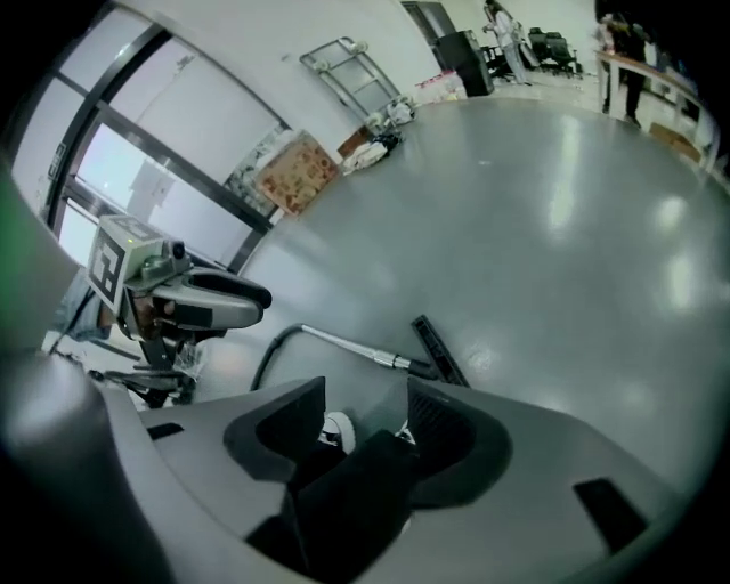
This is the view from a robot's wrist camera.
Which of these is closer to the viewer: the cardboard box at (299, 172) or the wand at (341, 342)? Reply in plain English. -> Going with the wand.
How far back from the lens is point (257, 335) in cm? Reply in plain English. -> 90.2 cm.
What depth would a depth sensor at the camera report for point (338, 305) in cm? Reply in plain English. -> Approximately 65.7 cm.
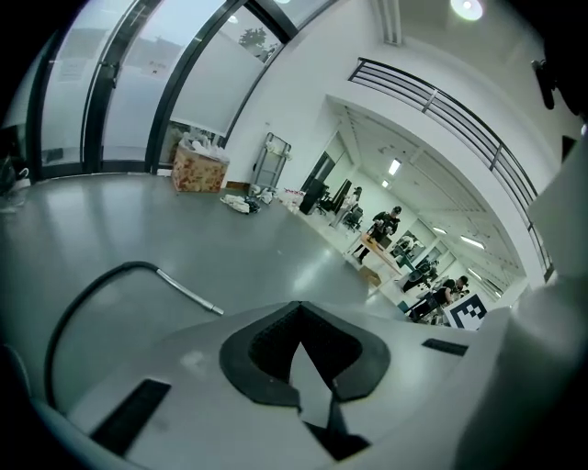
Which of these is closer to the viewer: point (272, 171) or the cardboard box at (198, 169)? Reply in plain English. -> Going with the cardboard box at (198, 169).
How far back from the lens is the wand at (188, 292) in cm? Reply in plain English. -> 68.7 cm.
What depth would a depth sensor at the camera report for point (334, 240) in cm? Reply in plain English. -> Approximately 385.8 cm.
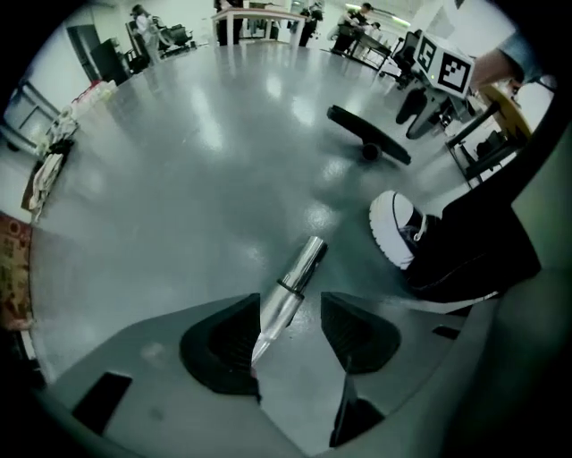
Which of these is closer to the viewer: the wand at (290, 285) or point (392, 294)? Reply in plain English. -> Going with the wand at (290, 285).
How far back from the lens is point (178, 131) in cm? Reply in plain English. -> 21.8 cm.
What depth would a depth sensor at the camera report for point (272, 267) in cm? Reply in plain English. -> Approximately 18.1 cm.
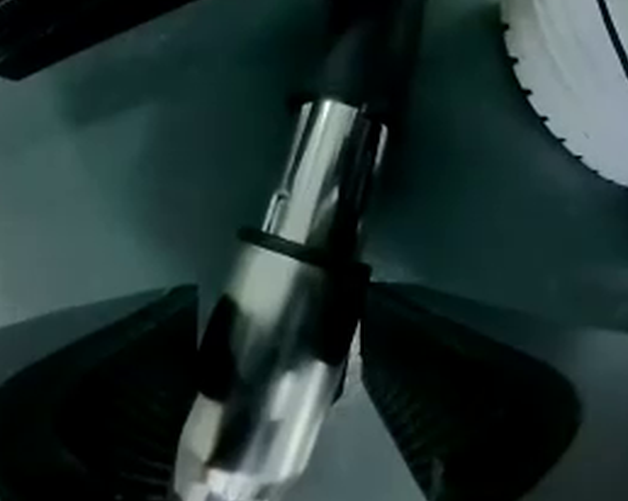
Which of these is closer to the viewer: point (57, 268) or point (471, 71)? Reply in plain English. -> Going with point (57, 268).
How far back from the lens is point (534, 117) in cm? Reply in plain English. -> 17.9 cm.
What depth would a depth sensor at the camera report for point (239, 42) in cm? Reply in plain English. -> Approximately 13.7 cm.
